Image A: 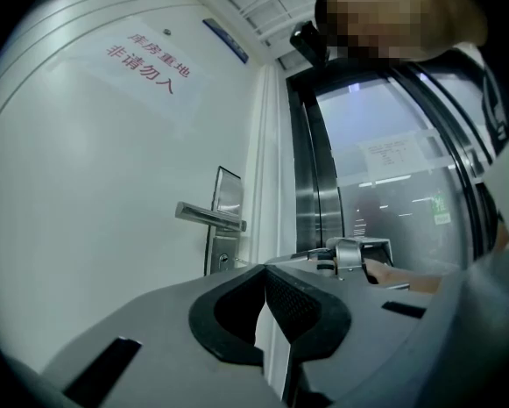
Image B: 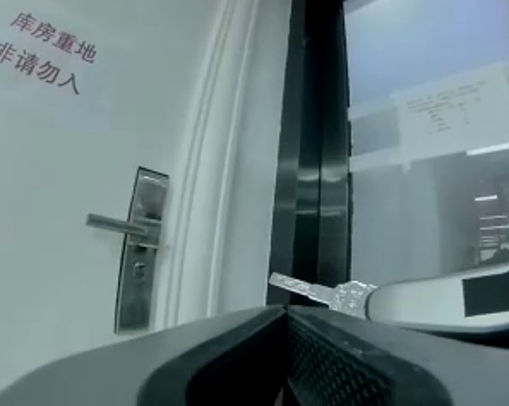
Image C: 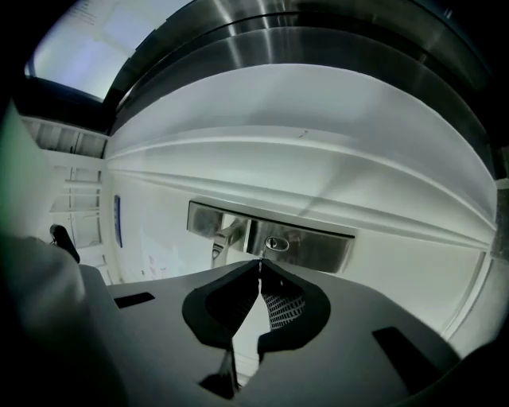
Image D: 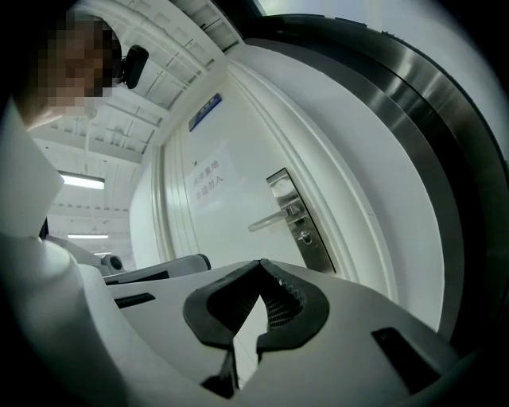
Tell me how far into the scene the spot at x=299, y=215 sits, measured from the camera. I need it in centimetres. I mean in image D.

Roughly 31.2 centimeters.

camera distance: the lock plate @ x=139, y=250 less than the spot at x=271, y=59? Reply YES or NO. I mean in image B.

YES.

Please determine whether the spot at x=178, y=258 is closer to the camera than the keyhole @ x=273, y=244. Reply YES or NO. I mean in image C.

NO.

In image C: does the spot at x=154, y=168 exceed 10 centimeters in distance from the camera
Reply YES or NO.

YES.

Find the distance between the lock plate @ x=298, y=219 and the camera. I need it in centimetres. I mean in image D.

Roughly 31.3 centimeters.

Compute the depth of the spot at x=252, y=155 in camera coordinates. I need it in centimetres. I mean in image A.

Roughly 37.4 centimeters.

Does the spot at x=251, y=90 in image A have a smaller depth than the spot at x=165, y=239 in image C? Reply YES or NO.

NO.

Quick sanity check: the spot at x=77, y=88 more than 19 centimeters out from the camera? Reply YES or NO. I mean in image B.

YES.

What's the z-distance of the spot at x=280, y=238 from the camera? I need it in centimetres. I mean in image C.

Roughly 19.4 centimeters.

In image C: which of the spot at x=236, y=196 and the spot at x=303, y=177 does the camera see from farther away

The spot at x=236, y=196.

